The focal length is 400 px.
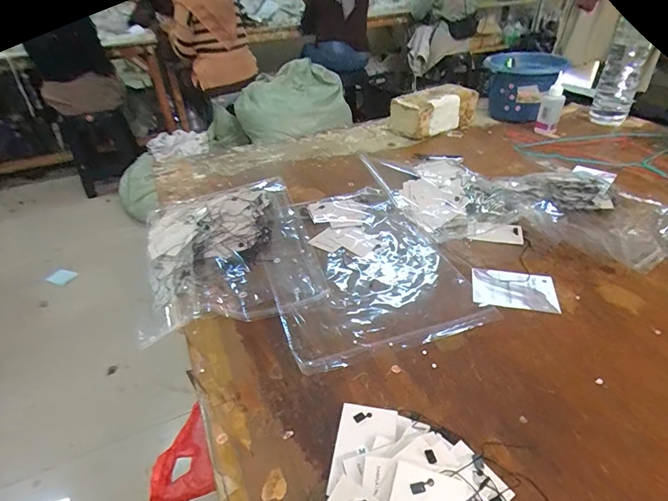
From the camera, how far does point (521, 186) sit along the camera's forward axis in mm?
666

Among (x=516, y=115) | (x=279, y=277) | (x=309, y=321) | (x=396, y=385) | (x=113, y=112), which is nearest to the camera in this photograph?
(x=396, y=385)

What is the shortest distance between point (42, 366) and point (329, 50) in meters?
2.123

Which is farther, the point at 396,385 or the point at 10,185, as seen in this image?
the point at 10,185

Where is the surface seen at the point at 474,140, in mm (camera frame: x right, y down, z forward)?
(324, -254, 914)

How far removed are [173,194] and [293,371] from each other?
1.594ft

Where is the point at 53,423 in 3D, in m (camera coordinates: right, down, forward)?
(-1.063, 0.655, 1.499)

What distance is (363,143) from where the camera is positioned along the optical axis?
0.918m

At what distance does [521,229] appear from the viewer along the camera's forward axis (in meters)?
0.608

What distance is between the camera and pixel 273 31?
7.555 ft

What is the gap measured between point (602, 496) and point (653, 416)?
106 millimetres

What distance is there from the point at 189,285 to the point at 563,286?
490 millimetres

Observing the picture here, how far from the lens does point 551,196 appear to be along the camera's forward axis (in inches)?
25.79

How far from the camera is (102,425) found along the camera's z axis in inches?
52.91

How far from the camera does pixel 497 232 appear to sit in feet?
1.996

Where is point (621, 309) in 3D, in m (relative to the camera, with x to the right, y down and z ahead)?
(0.345, 0.071, 0.475)

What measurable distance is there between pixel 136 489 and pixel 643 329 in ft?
3.955

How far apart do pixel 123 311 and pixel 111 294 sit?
9.4 centimetres

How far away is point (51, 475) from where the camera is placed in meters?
1.063

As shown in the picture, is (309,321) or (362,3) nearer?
(309,321)

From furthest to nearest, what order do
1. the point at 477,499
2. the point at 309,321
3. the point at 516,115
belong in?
1. the point at 516,115
2. the point at 309,321
3. the point at 477,499

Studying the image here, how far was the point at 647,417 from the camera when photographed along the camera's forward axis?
36.5cm
